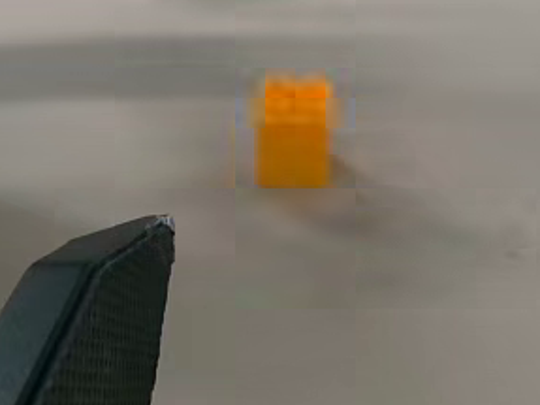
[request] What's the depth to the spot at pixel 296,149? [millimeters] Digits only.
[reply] 314
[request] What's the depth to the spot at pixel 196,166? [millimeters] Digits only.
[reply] 340
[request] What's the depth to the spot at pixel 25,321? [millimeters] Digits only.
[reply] 71
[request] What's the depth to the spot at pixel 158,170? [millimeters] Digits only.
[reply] 338
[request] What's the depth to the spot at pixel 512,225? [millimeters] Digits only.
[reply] 308
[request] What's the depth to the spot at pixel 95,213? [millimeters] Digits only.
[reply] 315
